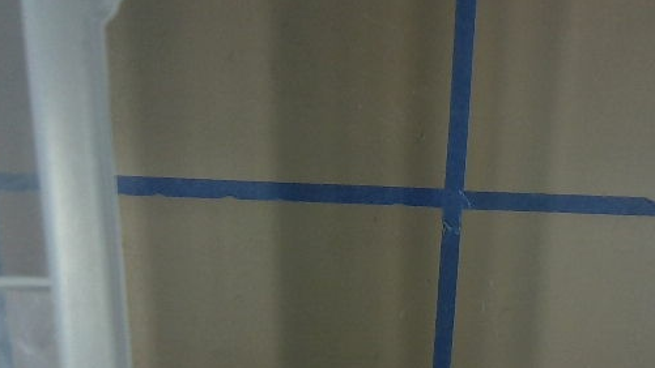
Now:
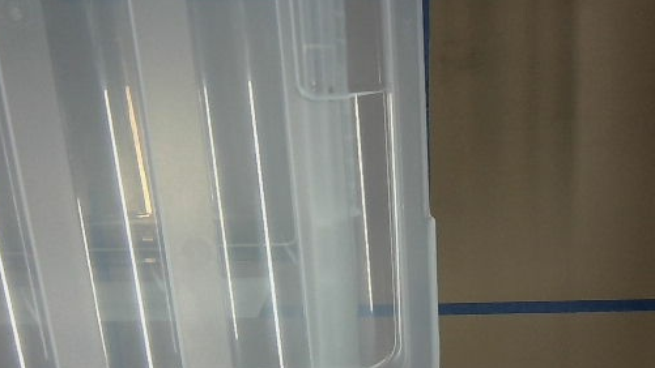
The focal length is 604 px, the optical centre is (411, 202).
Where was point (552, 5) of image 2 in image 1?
[170, 211]
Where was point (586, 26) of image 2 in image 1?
[219, 239]
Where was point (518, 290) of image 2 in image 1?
out of view
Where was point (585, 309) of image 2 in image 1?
out of view
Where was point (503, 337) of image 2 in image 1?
out of view
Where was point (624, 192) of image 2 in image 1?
out of view
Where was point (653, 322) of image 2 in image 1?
out of view
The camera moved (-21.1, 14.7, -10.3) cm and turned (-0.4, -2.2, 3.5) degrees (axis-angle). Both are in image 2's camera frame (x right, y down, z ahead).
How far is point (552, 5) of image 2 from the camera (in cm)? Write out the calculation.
In image 1: (170, 211)
Lens distortion: small
Corrected for the turn = (170, 211) rotated by (0.4, 2.2, -3.5) degrees = (197, 220)
Disparity in x = 197 - 552 = -355 px
Pixels from centre = 197 - 411 = -214 px
Depth = (focal length × move right - pixels from centre × move ahead) / disparity = (604 × (-21.1) - (-214) × (-10.3)) / (-355) = (-12744.4 - 2204.2) / (-355) = -14948.6 / (-355) = 42.1 cm
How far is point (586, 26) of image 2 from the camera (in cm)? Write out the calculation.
In image 1: (219, 239)
Lens distortion: small
Corrected for the turn = (219, 239) rotated by (0.4, 2.2, -3.5) degrees = (247, 245)
Disparity in x = 247 - 586 = -339 px
Pixels from centre = 247 - 411 = -164 px
Depth = (focal length × move right - pixels from centre × move ahead) / disparity = (604 × (-21.1) - (-164) × (-10.3)) / (-339) = (-12744.4 - 1689.2) / (-339) = -14433.6 / (-339) = 42.6 cm
